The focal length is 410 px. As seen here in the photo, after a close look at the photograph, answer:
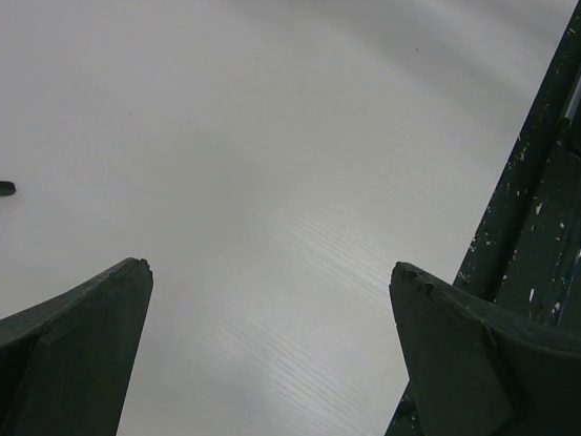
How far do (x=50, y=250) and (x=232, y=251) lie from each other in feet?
0.48

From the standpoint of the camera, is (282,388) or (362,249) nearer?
(282,388)

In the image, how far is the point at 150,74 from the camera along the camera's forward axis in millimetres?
396

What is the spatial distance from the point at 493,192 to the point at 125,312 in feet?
1.31

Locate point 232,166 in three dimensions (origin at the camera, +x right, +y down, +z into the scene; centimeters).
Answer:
(-5.3, -4.7, 37.9)

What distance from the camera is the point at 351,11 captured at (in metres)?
0.47

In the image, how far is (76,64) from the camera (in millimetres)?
384

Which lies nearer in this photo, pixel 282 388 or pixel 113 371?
pixel 113 371

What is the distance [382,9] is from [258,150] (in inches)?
9.65

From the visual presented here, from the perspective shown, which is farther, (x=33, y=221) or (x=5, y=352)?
(x=33, y=221)

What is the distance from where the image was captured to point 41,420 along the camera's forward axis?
3.08 inches

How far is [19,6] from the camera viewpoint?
1.292ft

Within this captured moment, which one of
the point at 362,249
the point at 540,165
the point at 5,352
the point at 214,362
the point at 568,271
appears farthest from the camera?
the point at 540,165

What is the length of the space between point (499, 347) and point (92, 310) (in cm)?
9.1

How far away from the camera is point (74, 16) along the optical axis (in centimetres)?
40.2

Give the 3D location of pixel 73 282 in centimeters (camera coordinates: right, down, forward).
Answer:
(-17.2, 5.1, 31.9)

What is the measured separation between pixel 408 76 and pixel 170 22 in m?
0.26

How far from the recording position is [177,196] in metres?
0.36

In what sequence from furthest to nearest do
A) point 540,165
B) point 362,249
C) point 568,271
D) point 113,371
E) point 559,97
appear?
point 559,97, point 540,165, point 568,271, point 362,249, point 113,371

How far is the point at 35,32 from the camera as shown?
388 millimetres

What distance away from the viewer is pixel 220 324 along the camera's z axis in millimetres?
331

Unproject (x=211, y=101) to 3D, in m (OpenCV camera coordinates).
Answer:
(-0.077, -0.113, 0.398)
